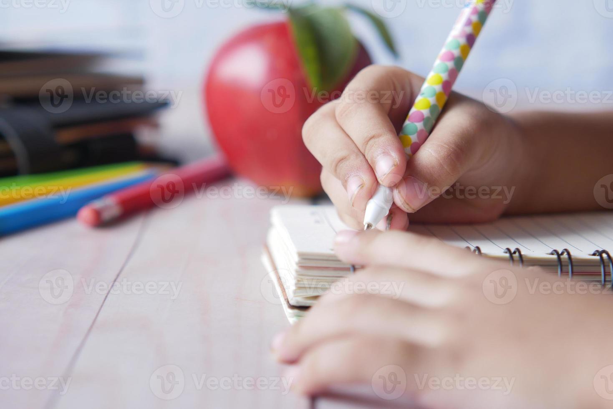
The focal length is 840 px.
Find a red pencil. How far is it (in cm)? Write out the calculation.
Location: (154, 192)
Edges: (78, 219), (226, 165)
Apparent size = sqrt((226 - 78)^2 + (219 - 165)^2) = 158 px
Real size: about 6.7 cm
Distance = focal length * real size / apparent size = 840 * 6.7 / 158 = 35.6 cm
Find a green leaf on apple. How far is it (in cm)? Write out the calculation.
Location: (324, 44)
Edges: (311, 4), (336, 86)
Apparent size = sqrt((336 - 311)^2 + (86 - 4)^2) = 86 px
Real size: about 3.3 cm
Distance = focal length * real size / apparent size = 840 * 3.3 / 86 = 32.2 cm
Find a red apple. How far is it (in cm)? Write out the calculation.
Location: (266, 107)
Edges: (254, 26), (279, 185)
Apparent size = sqrt((279 - 254)^2 + (185 - 26)^2) = 161 px
Real size: about 6.5 cm
Distance = focal length * real size / apparent size = 840 * 6.5 / 161 = 33.9 cm
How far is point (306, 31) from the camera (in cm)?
32.3
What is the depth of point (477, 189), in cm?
28.9
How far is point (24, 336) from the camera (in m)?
0.232
